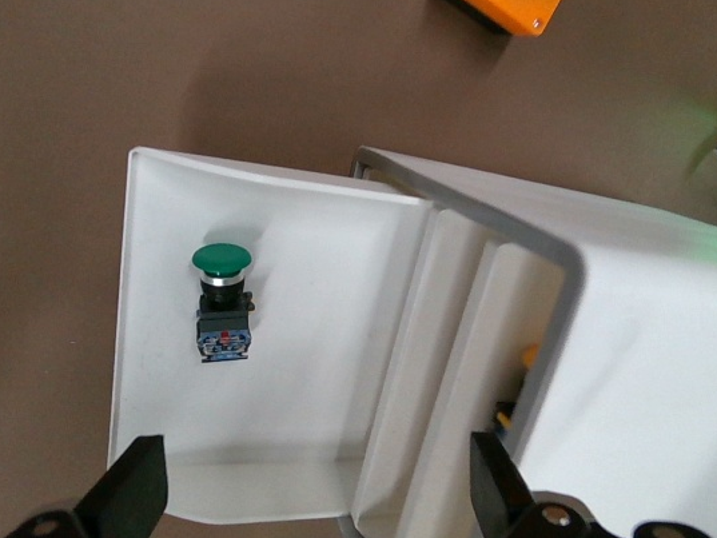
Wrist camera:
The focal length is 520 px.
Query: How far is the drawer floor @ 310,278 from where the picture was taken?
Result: It's 40 centimeters away.
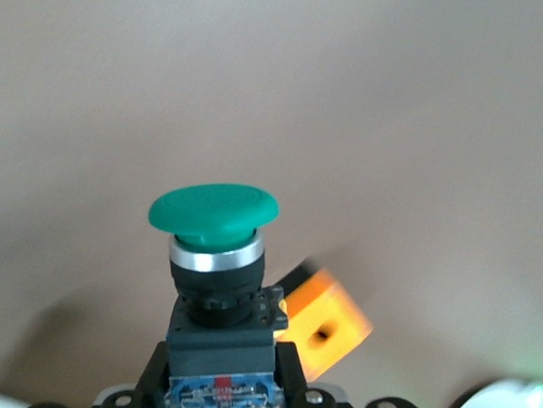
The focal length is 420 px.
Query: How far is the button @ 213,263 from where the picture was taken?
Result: It's 12 centimeters away.
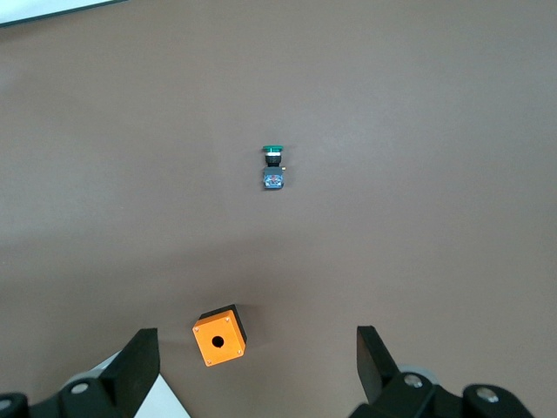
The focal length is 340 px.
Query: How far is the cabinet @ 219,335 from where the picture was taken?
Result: It's 60 centimeters away.
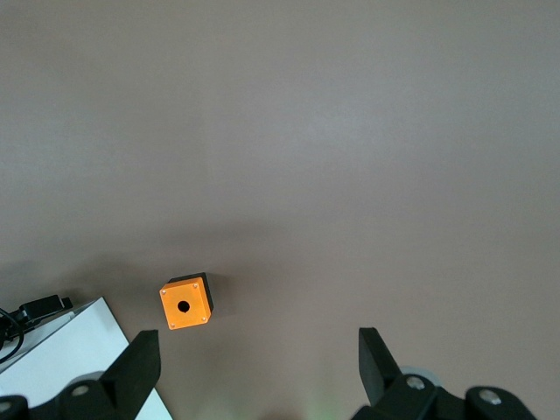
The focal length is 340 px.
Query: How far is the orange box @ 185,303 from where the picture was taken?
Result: It's 62 centimeters away.
